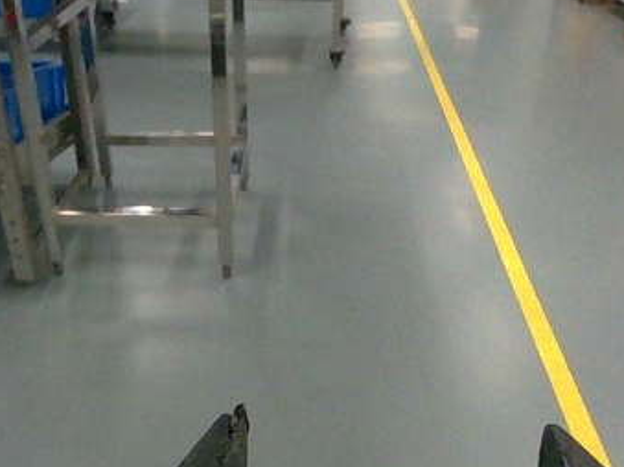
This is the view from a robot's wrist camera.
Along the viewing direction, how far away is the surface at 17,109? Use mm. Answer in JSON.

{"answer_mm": 1980}

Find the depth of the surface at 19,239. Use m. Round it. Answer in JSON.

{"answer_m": 1.89}

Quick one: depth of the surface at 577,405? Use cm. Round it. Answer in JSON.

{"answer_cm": 160}

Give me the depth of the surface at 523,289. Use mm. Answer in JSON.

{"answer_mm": 2025}

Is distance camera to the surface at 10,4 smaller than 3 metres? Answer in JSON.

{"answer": true}

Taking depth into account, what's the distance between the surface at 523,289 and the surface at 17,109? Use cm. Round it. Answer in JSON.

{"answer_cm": 145}

